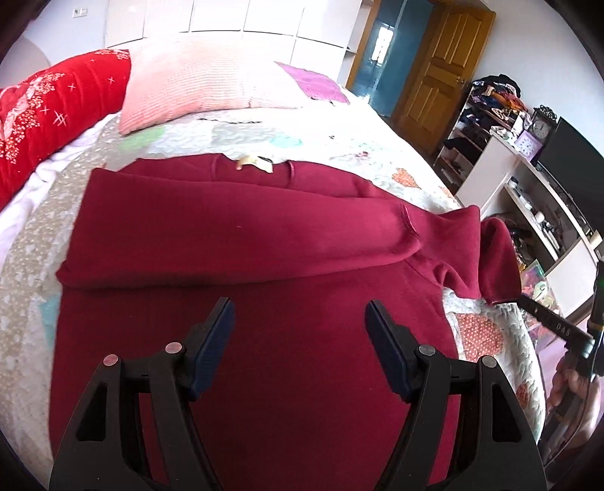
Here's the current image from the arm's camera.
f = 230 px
The picture puts the pink pillow @ 196,87 at a depth of 36 cm.
The nearer to the camera, of the red sweater @ 264,242 and the quilt @ 378,151, is the red sweater.
The scene depth at the spot at pixel 481,297 is 23 cm.
Seen from the camera, the purple cloth @ 313,83 lies at a depth of 70 cm.
From the viewpoint of this photo, the spot at pixel 184,174 is 27 cm away.
